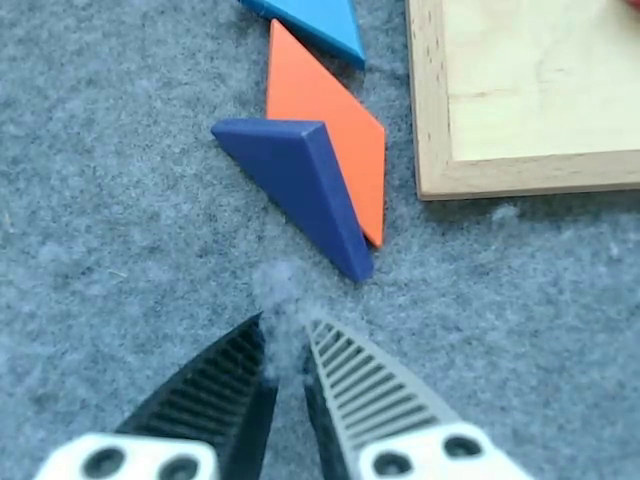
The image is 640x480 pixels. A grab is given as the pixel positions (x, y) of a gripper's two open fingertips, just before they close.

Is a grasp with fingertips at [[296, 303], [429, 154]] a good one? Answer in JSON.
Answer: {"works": false, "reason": "slips"}

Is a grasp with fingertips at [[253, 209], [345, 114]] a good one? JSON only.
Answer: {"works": true}

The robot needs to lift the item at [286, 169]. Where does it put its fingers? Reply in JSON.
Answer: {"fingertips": [[260, 216], [359, 124]]}

